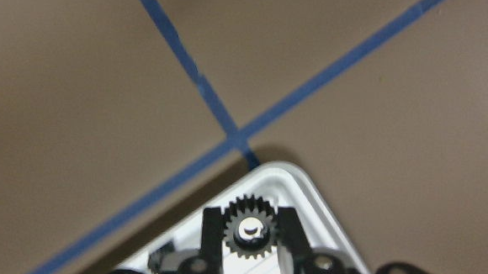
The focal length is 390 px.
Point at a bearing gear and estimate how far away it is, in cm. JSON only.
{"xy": [249, 216], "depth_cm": 14.6}
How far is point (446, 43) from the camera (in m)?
0.293
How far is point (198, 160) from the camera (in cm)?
28.5
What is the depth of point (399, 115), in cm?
29.6
